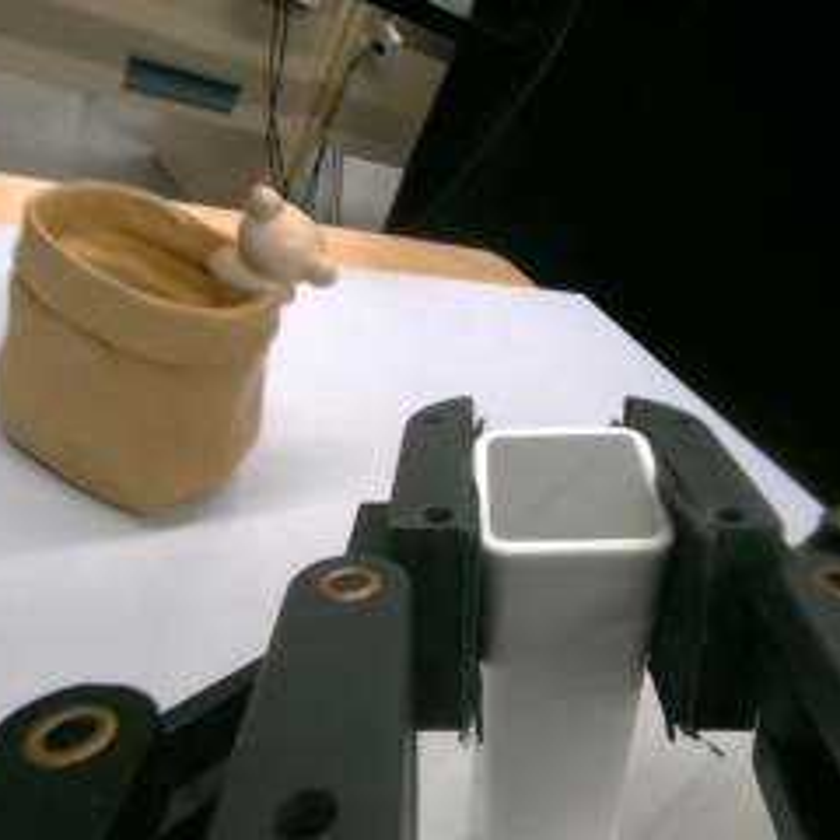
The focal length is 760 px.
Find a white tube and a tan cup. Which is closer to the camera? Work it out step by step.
White tube: pixel (575, 523), depth: about 8.8 cm
Tan cup: pixel (131, 355), depth: about 21.6 cm
Comparison: 8.8 < 21.6
Closer to the camera: white tube
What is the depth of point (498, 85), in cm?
138.4
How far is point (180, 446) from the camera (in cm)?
23.7
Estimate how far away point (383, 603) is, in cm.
6.7
